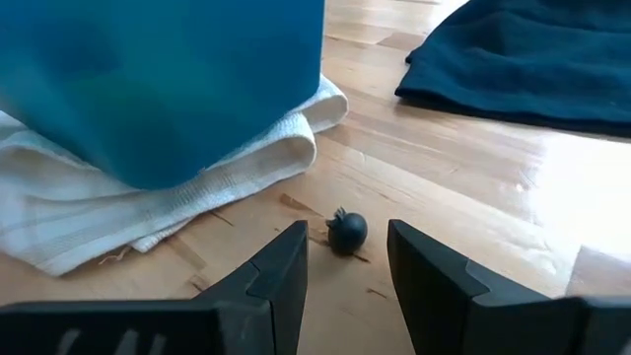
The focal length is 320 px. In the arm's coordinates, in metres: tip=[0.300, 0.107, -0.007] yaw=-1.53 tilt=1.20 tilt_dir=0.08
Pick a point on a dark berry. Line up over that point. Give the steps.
Dark berry: at (347, 230)
Spot straight below the gripper: (354, 243)
Error right in the image ≈ -0.002 m
Error up in the image ≈ 0.004 m
Image right, in the arm's axes = (cos(yaw), sin(yaw)) = (cos(-1.53), sin(-1.53)) = (0.041, -0.999)
Image up, in the arm's axes = (-sin(yaw), cos(yaw)) = (0.999, 0.041)
Move = error right × image right + error up × image up = -0.002 × (0.041, -0.999) + 0.004 × (0.999, 0.041) = (0.004, 0.002) m
New position = tip + move = (0.300, 0.107) + (0.004, 0.002) = (0.304, 0.109) m
Length of the move = √(0.004² + 0.002²) = 0.004 m
Lined up already (within 0.02 m)? 0.004 < 0.02, so yes
